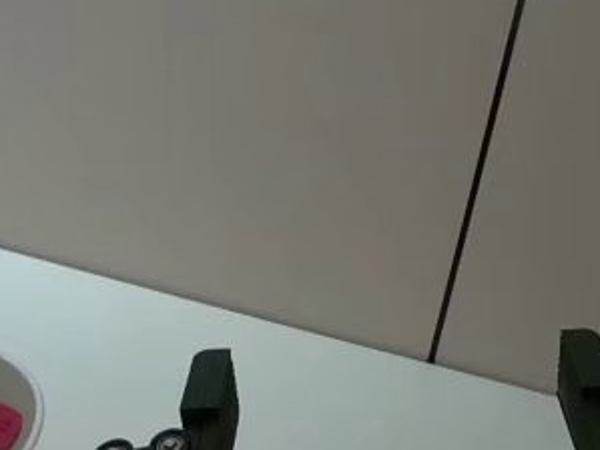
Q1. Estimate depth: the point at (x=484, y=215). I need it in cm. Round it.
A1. 47

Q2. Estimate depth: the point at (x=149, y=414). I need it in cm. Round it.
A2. 46

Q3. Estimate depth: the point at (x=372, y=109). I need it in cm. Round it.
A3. 45

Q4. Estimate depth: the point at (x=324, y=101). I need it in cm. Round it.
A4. 46

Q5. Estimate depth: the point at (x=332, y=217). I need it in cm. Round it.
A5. 50

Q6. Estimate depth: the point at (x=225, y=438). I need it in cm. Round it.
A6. 16

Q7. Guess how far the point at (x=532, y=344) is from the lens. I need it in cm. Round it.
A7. 50

